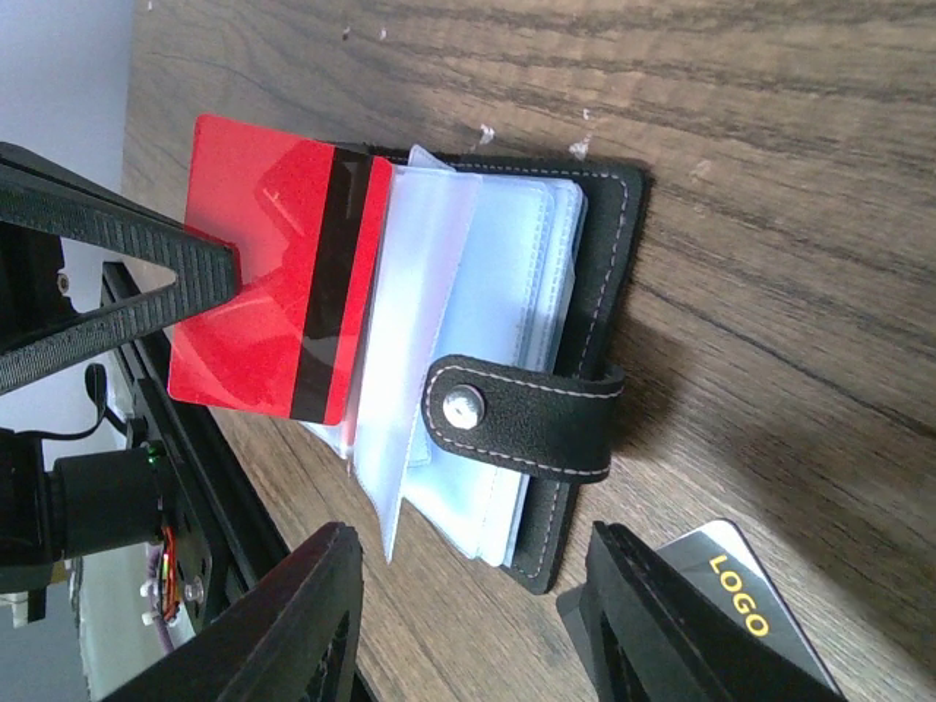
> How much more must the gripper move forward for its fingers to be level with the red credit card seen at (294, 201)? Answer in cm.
9.3
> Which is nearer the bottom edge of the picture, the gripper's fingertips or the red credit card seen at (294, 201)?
the gripper's fingertips
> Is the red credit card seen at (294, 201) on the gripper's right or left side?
left
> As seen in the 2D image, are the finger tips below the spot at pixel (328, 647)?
no
